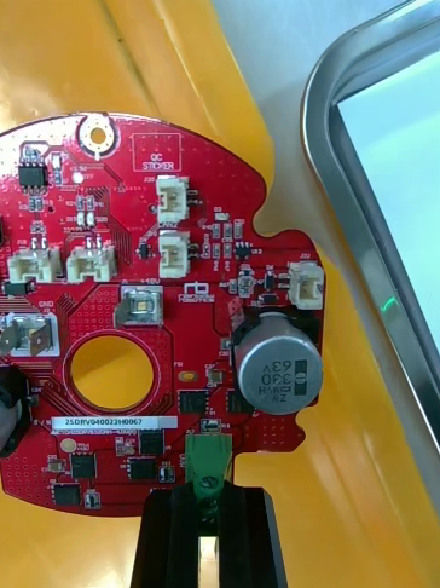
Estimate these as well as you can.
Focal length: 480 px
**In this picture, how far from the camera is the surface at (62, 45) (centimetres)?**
19.0 cm

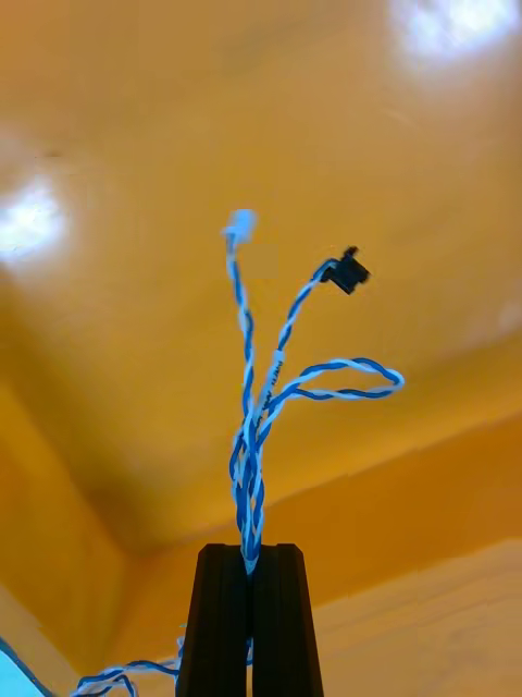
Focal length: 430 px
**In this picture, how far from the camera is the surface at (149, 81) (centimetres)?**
16.7 cm

